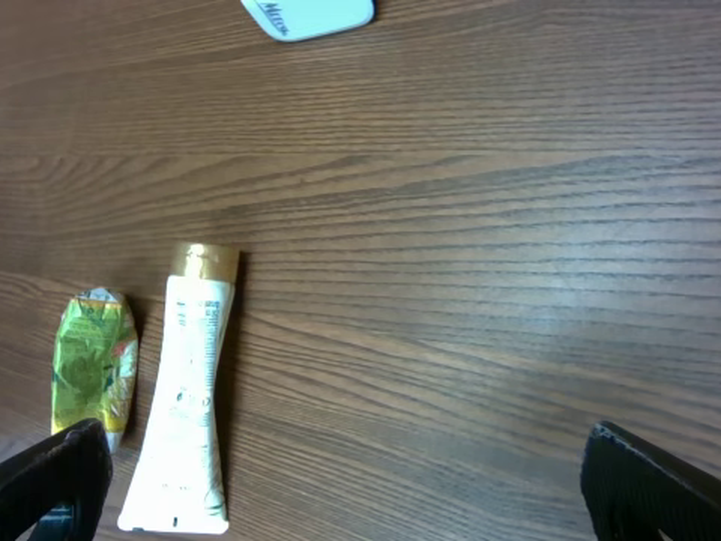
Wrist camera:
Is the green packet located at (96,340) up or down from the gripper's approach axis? Down
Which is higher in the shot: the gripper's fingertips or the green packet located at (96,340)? The green packet located at (96,340)
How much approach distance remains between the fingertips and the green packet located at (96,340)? Roughly 246 mm
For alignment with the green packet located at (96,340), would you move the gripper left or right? Left
